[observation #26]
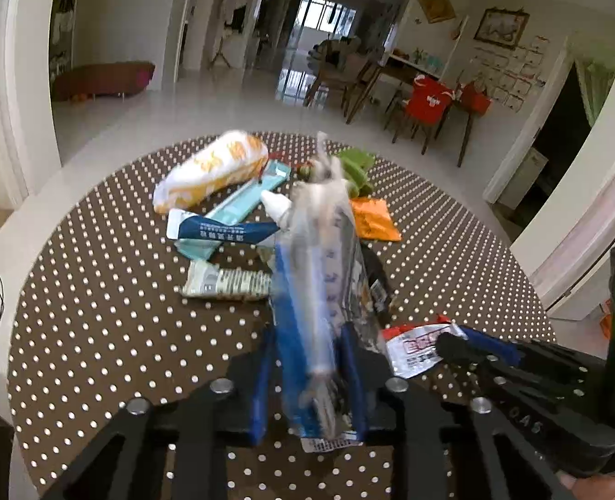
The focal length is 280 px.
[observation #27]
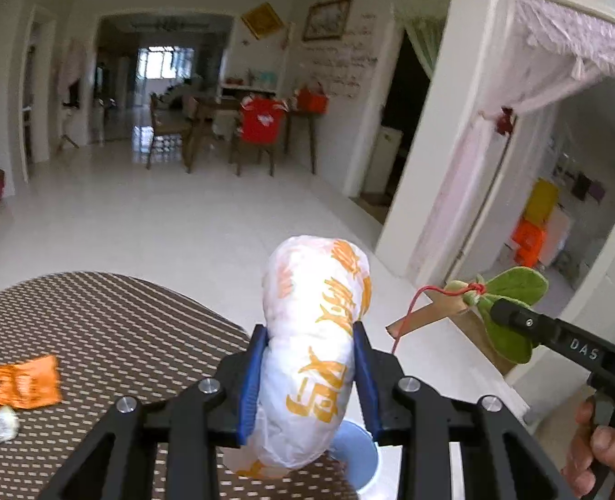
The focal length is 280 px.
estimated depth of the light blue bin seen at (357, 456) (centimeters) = 67
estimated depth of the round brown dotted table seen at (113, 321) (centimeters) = 25
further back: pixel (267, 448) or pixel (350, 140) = pixel (350, 140)
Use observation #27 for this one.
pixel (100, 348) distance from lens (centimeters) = 22
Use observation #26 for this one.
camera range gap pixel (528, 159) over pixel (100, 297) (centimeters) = 210
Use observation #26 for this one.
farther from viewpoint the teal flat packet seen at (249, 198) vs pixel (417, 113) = pixel (417, 113)
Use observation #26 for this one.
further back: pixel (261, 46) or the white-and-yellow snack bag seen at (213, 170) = pixel (261, 46)
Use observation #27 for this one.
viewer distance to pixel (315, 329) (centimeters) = 10
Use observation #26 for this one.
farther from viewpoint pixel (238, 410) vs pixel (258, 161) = pixel (258, 161)
